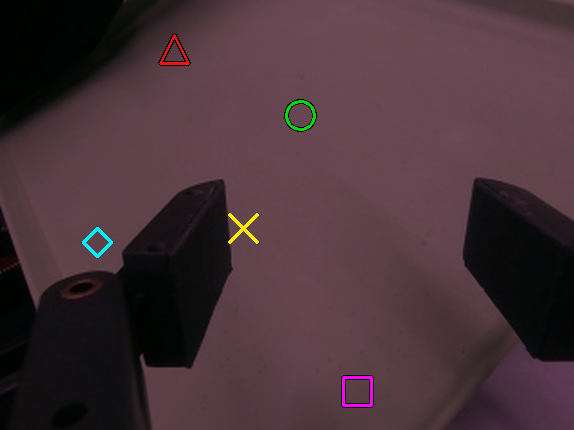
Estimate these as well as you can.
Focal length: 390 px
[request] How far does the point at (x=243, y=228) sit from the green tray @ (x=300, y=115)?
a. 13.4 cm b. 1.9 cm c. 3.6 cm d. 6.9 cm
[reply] d
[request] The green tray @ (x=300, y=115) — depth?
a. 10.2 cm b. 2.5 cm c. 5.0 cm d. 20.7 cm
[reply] d
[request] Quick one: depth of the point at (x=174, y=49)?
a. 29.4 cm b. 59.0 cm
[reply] a
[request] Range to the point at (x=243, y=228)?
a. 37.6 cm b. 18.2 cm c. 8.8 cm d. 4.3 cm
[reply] b
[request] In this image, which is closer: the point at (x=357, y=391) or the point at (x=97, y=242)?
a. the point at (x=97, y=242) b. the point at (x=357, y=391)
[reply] b
